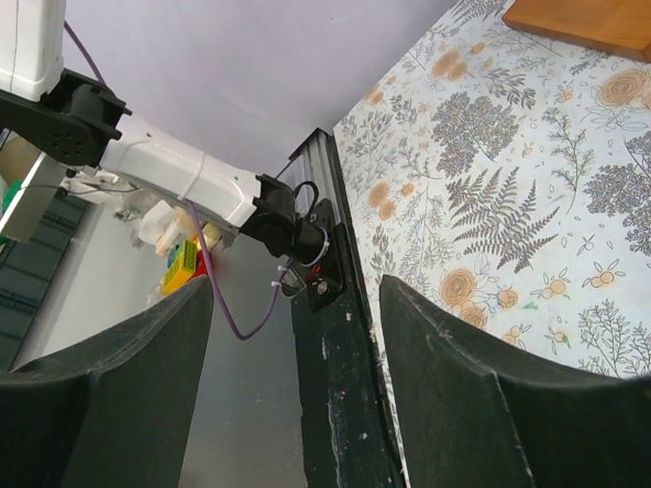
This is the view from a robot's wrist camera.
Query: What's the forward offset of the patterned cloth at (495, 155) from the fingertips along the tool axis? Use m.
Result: 0.290 m
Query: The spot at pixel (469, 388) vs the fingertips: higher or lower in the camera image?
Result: Lower
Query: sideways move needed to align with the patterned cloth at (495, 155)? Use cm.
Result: Right by 21.8 cm
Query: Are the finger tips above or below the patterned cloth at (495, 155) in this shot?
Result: Below
